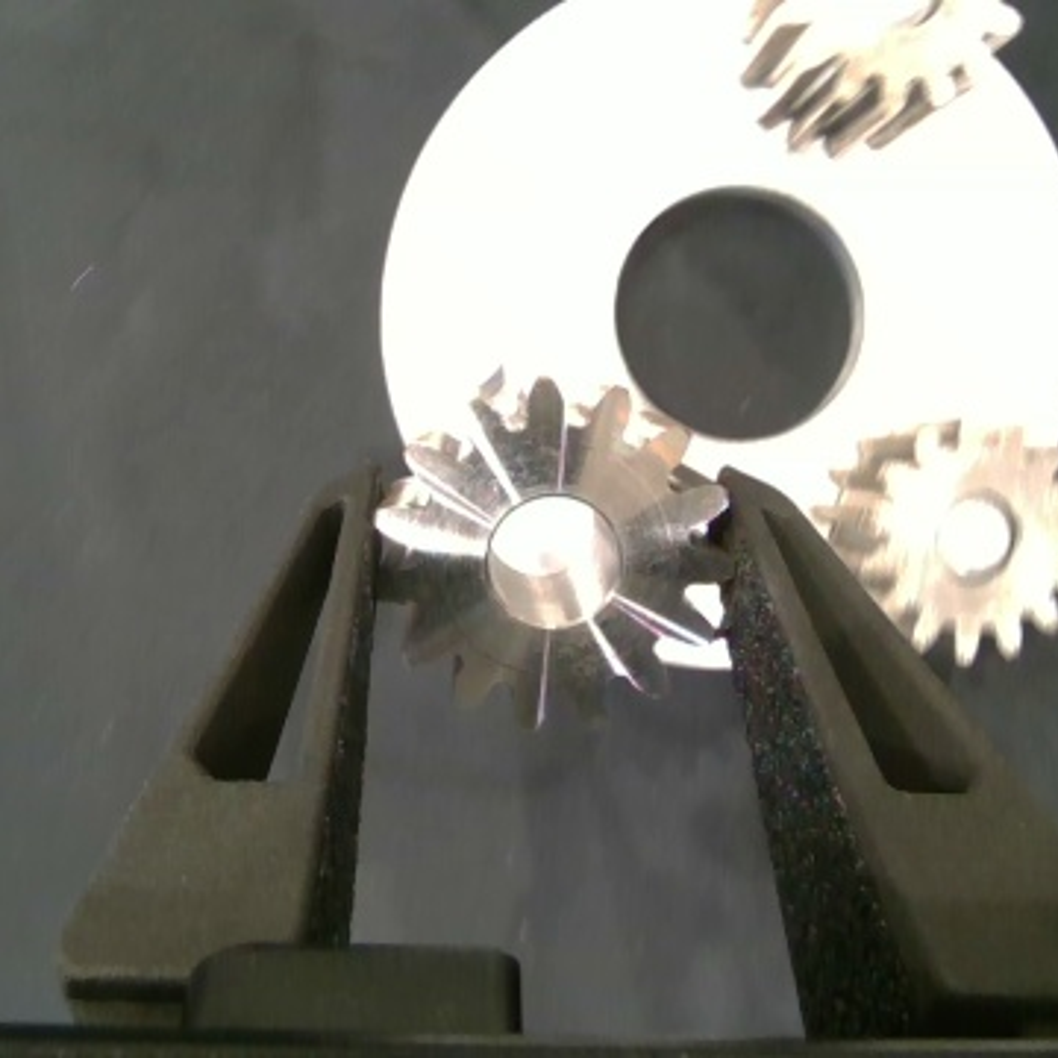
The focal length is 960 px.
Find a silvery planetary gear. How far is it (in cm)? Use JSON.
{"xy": [956, 530], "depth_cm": 16.8}
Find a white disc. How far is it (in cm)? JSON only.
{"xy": [598, 127], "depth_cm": 18.7}
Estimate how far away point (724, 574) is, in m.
0.113
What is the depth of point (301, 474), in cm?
19.8
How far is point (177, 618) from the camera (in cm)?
20.1
